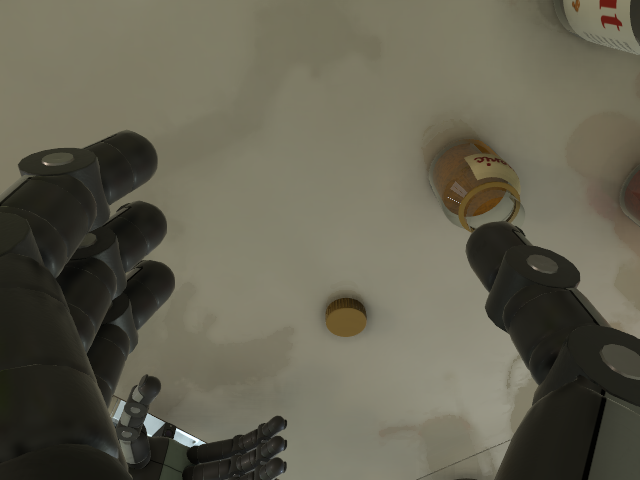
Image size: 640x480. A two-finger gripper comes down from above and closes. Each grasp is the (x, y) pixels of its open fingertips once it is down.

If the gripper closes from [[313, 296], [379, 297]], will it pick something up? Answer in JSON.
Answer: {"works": false, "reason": "slips"}

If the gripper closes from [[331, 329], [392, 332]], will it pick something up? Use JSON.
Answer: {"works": false, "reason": "slips"}

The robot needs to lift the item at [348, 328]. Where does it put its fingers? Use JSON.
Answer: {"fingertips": [[314, 316], [377, 311]]}

